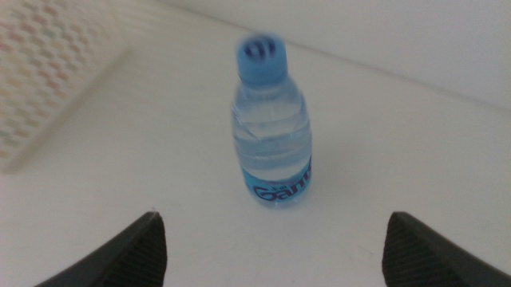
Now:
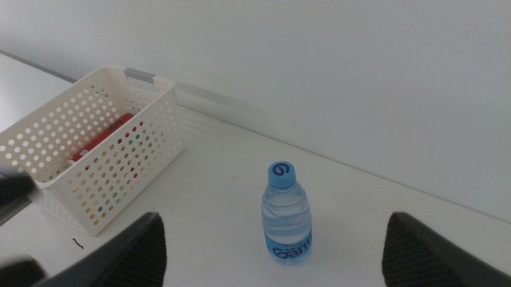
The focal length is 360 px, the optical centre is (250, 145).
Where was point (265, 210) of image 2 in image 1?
[238, 129]
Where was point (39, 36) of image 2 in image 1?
out of view
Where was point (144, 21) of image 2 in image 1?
out of view
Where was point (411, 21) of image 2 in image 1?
out of view
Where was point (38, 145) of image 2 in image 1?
out of view
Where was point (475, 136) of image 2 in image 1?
out of view
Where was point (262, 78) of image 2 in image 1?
out of view
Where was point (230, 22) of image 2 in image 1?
out of view
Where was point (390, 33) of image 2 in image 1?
out of view
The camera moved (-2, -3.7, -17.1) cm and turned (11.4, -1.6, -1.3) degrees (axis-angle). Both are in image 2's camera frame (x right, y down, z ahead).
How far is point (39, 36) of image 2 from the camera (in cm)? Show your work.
Same point in image 1: out of view, so can't triangulate
Depth ≈ 96.0 cm
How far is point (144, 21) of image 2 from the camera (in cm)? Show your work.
Same point in image 1: out of view, so can't triangulate
Depth ≈ 66.3 cm
